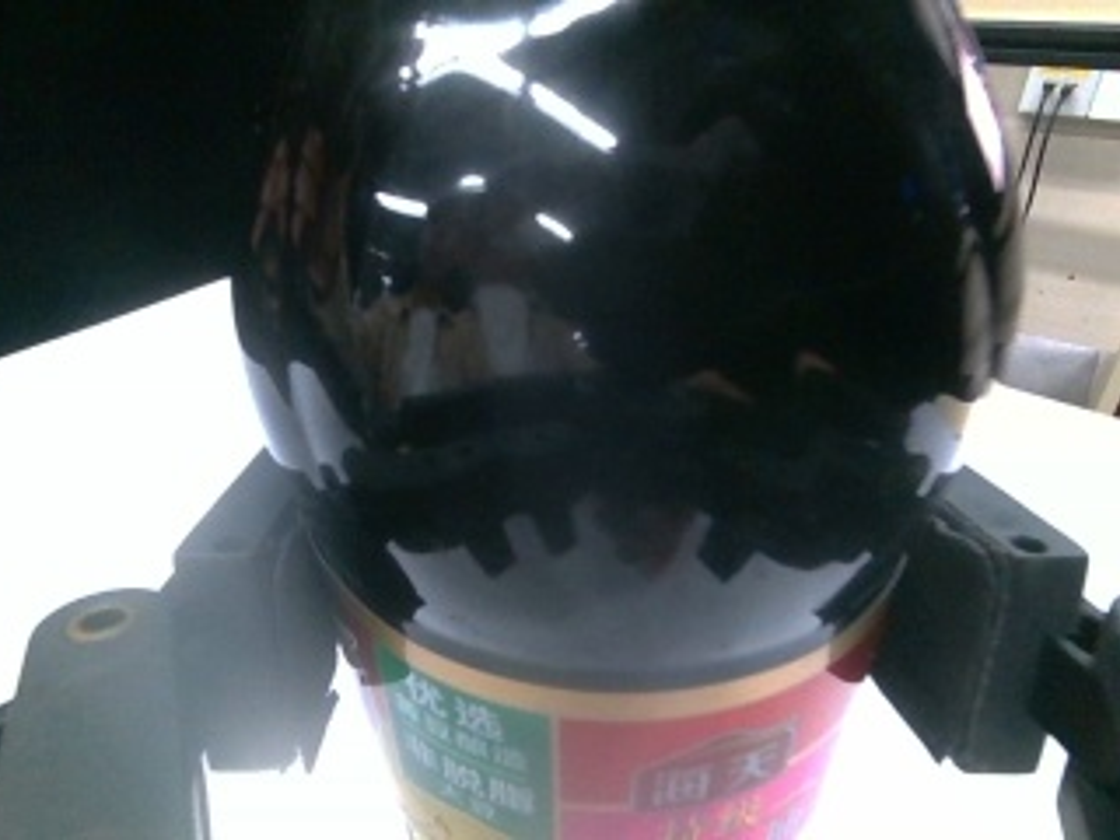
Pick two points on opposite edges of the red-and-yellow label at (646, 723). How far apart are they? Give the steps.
Real span: about 4.5 cm
Endpoints: (377, 718), (835, 728)
Span in pixels = sqrt((835 - 377)^2 + (728 - 718)^2) = 458 px
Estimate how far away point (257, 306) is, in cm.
5.8
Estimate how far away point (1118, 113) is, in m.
1.037
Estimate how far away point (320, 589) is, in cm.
8.1
